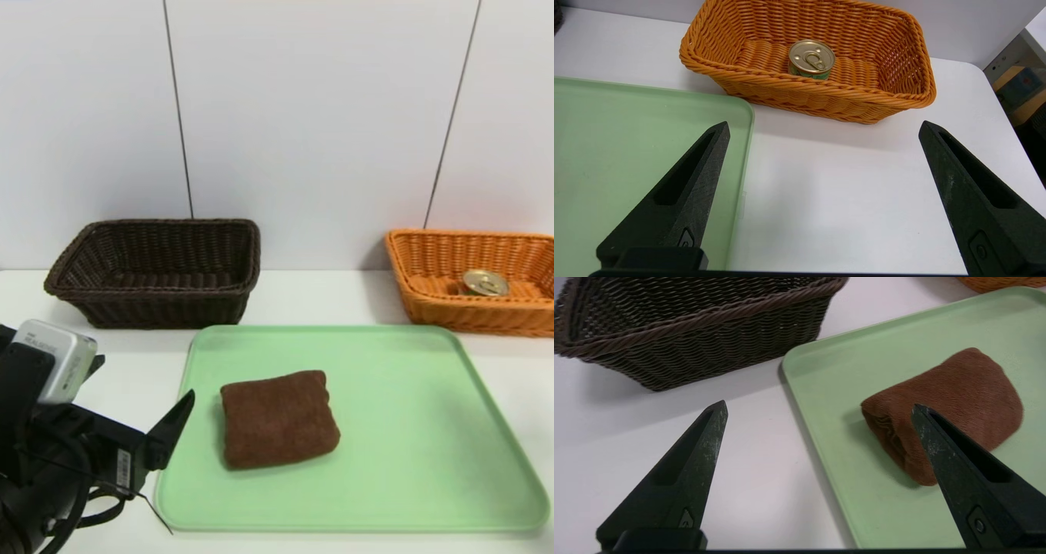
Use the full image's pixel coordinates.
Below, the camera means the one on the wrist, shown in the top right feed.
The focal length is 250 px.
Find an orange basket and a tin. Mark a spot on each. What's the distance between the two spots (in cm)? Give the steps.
Orange basket: at (803, 79), depth ≈ 26.7 cm
Tin: at (811, 59), depth ≈ 34.8 cm
Difference in the image plane ≈ 4.8 cm
Depth difference = 34.8 - 26.7 = 8.1 cm
Distance = √(difference in the image plane² + depth difference²) = √(4.8² + 8.1²) = 9.4 cm
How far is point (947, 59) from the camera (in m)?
0.47
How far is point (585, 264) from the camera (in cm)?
22.6
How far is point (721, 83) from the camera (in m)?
0.31
